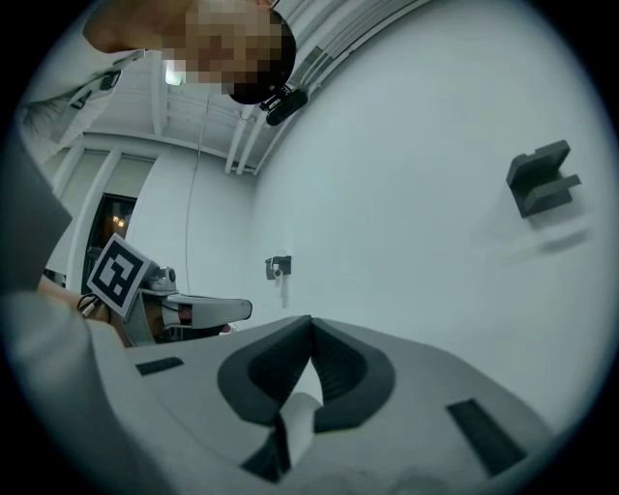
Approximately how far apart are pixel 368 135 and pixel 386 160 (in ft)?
0.597

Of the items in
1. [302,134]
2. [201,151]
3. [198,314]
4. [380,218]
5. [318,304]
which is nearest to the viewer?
[198,314]

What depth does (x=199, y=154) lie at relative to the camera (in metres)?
1.584

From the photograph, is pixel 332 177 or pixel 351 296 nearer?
pixel 351 296

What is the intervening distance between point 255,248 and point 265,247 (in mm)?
294

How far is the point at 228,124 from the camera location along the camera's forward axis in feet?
4.647

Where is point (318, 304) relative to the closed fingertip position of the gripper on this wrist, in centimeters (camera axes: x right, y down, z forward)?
(4.0, 20.8, 50.7)

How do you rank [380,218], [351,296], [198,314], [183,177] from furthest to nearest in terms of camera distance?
[183,177] → [351,296] → [380,218] → [198,314]

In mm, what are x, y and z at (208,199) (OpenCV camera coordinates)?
(-1303, -570, 1594)

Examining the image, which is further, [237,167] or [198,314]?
[237,167]

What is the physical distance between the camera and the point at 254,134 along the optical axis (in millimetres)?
1325

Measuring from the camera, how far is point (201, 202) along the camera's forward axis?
1.536m

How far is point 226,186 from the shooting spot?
1774 mm

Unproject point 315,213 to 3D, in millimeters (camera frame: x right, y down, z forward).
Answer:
(24, -159, 729)

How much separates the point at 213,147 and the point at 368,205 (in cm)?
241.4

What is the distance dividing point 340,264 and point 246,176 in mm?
2103

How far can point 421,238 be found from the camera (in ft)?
1.091

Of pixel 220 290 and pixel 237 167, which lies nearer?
pixel 220 290

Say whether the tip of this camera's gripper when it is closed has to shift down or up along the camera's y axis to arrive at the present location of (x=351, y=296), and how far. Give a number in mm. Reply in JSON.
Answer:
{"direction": "down", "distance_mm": 128}

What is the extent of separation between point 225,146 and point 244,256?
163.7 cm

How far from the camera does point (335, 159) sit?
26.09 inches

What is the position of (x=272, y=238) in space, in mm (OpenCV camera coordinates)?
(-309, -49, 1142)

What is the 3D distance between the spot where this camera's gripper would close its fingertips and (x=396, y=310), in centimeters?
37.2

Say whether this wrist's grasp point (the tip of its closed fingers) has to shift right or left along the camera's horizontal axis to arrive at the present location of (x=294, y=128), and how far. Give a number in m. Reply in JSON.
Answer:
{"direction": "left", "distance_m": 0.157}

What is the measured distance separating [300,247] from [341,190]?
367 mm

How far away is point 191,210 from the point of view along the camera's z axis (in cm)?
144.4

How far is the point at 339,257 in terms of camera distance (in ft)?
1.826
